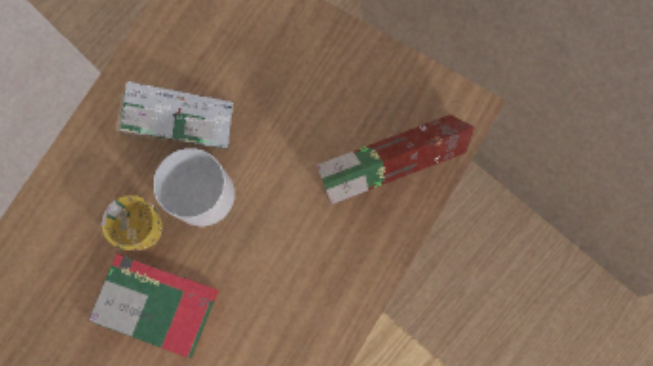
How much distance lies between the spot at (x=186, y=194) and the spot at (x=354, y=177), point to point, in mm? 198
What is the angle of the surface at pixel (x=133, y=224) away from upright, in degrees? 89
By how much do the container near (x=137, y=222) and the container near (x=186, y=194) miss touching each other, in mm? 11
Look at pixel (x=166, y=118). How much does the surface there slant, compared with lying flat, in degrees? 24
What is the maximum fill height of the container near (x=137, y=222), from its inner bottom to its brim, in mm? 33
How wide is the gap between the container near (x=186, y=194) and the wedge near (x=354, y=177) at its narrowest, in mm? 92
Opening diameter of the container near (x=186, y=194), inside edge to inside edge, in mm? 69
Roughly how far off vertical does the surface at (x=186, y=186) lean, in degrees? 89
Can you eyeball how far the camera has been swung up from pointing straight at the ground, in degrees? 14
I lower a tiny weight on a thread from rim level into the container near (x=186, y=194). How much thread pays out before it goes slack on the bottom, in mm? 53
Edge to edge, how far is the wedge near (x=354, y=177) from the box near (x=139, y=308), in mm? 149
